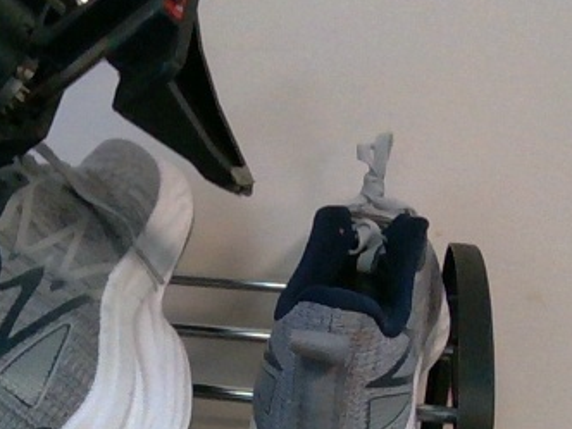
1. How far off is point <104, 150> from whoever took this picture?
36.4 centimetres from the camera.
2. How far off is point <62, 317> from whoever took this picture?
27.9 centimetres from the camera.
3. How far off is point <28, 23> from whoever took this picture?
25.2 centimetres from the camera.
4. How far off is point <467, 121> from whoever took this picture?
47.6 centimetres from the camera.
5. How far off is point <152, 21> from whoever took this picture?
24.3 centimetres from the camera.
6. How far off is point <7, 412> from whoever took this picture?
25.5 centimetres from the camera.
